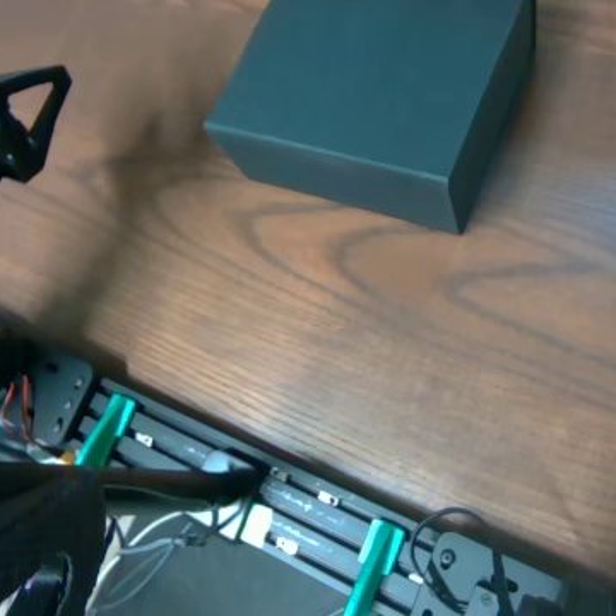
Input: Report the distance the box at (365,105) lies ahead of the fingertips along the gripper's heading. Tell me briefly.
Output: Roughly 33.7 cm.
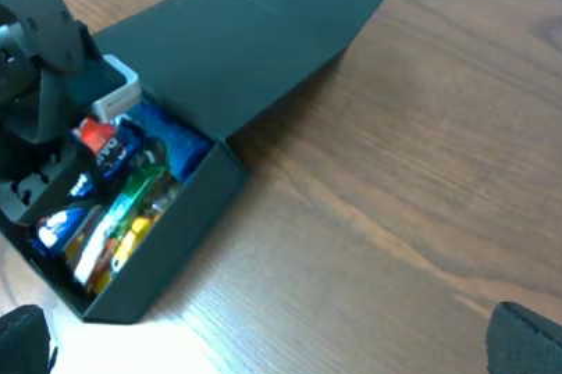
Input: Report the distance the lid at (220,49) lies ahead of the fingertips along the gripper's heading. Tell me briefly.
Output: Roughly 38.7 cm.
